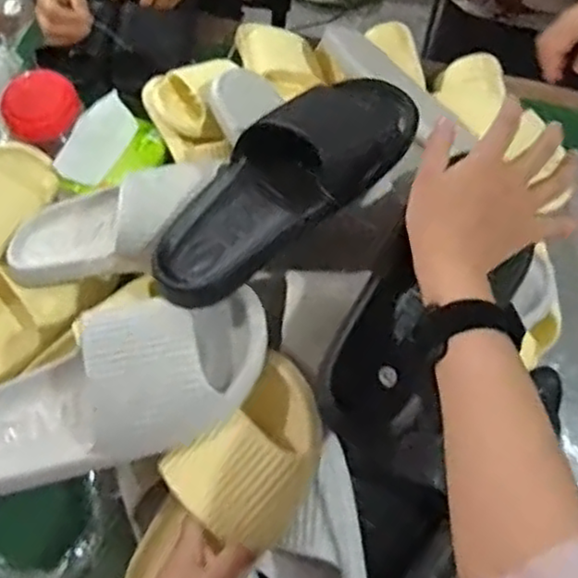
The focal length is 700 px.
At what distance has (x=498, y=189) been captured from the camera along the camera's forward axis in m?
0.478

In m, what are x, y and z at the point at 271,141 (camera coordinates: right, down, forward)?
(-0.015, -0.125, 0.576)

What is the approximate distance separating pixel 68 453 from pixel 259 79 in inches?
16.78

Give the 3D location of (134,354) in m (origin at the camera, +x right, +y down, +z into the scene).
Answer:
(-0.122, 0.049, 0.563)

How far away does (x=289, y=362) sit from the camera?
0.586m

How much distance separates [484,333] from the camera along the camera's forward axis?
419 mm

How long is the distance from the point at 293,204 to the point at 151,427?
0.212m

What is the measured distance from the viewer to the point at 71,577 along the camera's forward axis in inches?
24.95

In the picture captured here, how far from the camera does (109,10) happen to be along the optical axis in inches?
36.58

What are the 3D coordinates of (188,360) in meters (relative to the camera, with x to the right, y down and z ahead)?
(-0.081, 0.054, 0.572)

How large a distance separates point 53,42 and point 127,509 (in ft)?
1.886

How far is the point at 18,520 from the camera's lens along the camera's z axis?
0.690 metres

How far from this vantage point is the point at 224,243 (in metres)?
0.586

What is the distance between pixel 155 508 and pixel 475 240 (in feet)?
1.217

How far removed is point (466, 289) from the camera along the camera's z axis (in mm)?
453

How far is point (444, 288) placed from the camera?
0.452 meters
